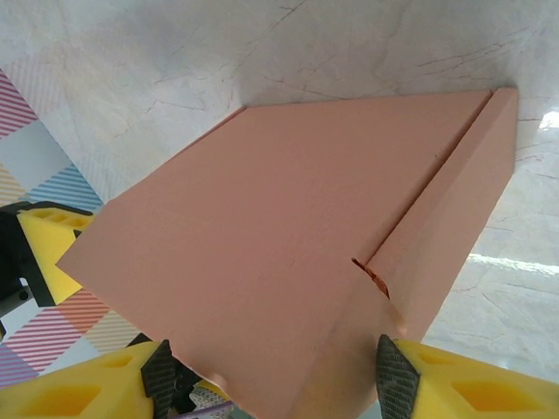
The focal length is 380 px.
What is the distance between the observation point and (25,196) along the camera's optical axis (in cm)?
59.9

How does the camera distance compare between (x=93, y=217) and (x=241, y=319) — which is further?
(x=93, y=217)

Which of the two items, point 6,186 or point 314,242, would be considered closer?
point 314,242

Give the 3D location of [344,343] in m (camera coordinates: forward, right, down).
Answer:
(0.089, 0.015, 0.032)

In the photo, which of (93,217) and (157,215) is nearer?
(157,215)

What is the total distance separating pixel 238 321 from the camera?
96 mm

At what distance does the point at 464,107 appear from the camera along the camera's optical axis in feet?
0.459

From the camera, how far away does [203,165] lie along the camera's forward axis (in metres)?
0.181

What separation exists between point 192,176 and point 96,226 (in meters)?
0.050

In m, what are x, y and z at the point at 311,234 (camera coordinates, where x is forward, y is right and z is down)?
(0.111, 0.009, 0.007)

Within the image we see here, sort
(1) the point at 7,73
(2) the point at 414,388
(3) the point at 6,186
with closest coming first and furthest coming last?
1. (2) the point at 414,388
2. (1) the point at 7,73
3. (3) the point at 6,186

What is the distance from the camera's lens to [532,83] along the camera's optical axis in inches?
5.39

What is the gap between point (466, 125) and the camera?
5.18 inches

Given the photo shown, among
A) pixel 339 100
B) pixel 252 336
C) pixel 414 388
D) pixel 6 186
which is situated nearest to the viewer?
pixel 414 388

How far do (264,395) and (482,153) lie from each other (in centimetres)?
10.2

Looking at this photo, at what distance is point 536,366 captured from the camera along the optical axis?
225 millimetres

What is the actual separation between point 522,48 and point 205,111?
0.198 metres

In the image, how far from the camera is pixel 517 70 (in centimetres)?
13.7

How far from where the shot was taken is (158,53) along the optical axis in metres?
0.265

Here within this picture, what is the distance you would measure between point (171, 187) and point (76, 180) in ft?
1.846

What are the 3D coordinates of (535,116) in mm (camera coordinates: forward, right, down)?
(143, 95, -34)

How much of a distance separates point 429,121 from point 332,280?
3.12 inches

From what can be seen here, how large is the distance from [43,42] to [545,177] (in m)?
0.439
